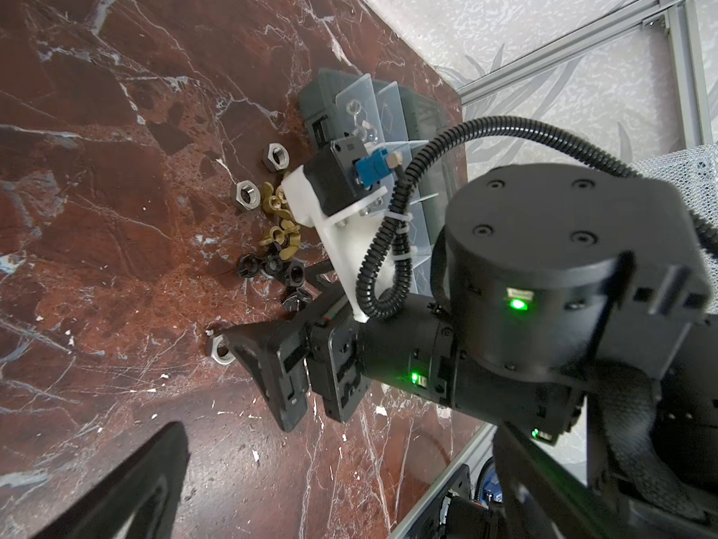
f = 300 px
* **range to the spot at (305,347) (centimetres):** 17
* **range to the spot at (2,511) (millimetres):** 153
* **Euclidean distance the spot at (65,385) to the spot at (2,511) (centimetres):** 6
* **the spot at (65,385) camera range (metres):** 0.17
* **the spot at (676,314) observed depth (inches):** 4
